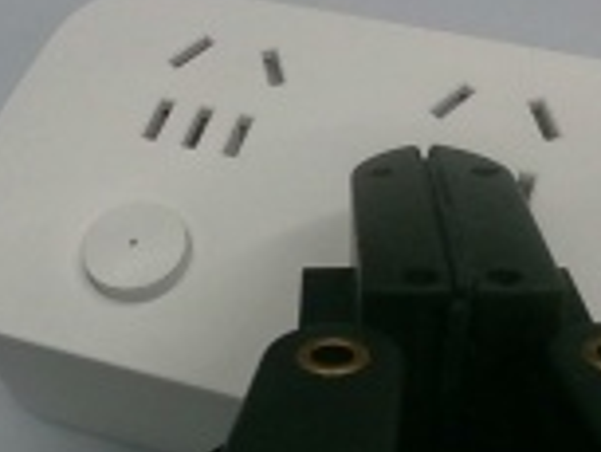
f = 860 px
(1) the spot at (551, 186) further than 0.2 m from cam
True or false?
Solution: False
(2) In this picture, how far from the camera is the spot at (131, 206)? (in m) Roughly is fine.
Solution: About 0.12 m
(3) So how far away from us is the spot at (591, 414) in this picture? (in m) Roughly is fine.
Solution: About 0.07 m
